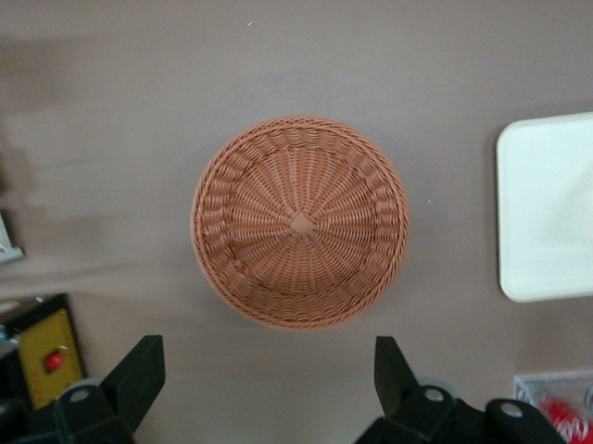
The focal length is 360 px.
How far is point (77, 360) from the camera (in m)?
0.56
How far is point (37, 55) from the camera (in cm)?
50.7
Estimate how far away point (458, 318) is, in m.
0.56
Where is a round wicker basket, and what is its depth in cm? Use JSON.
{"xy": [299, 212], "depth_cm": 52.5}
